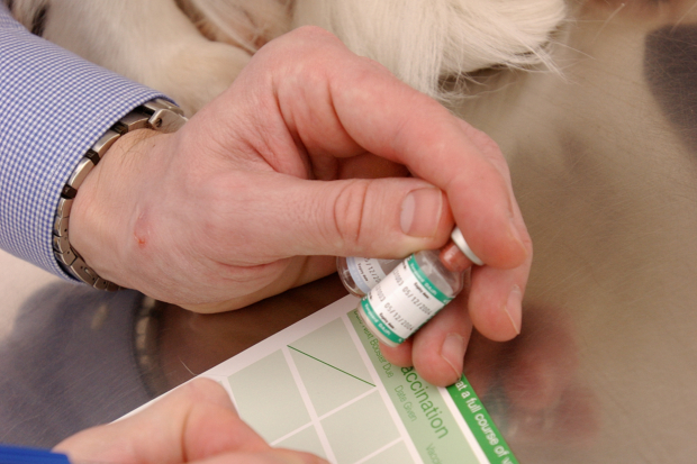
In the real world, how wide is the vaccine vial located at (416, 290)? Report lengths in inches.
0.6 in
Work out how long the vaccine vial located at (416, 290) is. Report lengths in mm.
33 mm
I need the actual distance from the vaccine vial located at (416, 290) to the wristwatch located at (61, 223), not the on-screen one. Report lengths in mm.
116 mm
